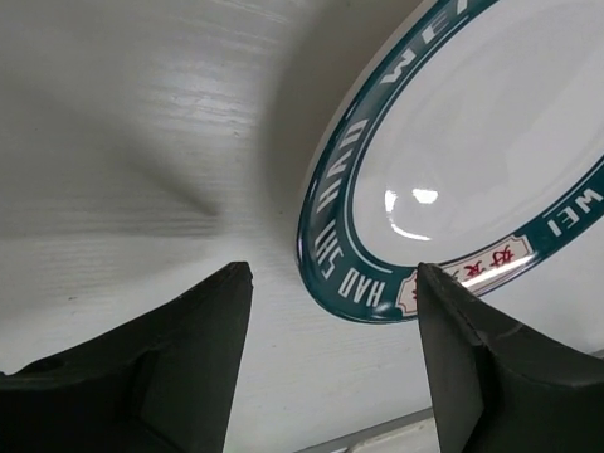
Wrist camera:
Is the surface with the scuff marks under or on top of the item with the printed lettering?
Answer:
Under
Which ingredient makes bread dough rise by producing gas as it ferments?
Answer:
Yeast
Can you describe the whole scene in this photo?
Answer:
A white oval dish with a dark green rim, white lettering and some red characters sits on a pale, scuffed surface. Two black gripper fingers reach in from the bottom of the view, with one overlapping the edge of the dish. Part of another pale object shows at the bottom edge.
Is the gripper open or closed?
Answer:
The gripper is open.
In image terms, is the plate at (516, 111) left of the end effector? (Y/N)
Answer:
N
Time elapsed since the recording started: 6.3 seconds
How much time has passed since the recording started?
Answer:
6.3 seconds
